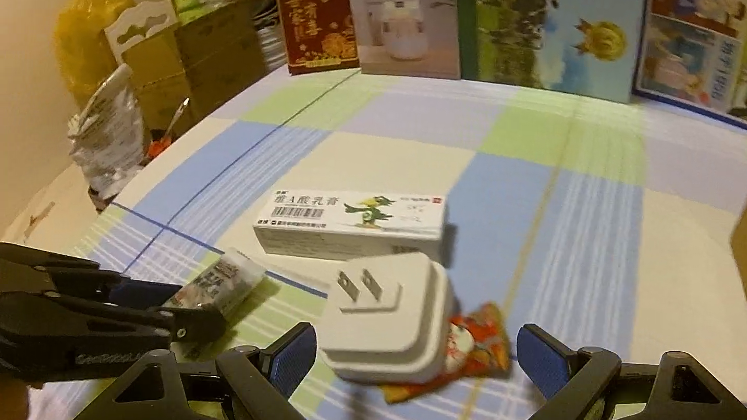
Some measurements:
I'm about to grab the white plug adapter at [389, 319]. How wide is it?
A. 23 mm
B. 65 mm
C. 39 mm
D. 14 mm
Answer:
B. 65 mm
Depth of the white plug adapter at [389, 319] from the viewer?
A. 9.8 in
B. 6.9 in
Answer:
B. 6.9 in
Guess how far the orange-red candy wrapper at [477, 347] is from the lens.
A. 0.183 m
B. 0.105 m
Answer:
A. 0.183 m
